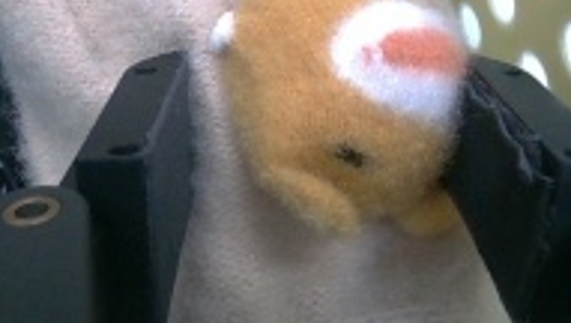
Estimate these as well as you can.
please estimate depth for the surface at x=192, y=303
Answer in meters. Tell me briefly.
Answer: Approximately 0.083 m.
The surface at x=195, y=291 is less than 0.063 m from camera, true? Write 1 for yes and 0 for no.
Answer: 0
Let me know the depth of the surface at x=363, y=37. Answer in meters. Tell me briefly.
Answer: About 0.072 m from the camera.
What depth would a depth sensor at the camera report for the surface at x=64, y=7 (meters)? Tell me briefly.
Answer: About 0.090 m from the camera.
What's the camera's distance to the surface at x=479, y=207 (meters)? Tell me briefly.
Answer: 0.076 m, roughly.
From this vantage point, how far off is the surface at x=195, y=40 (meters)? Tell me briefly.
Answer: Around 0.082 m.
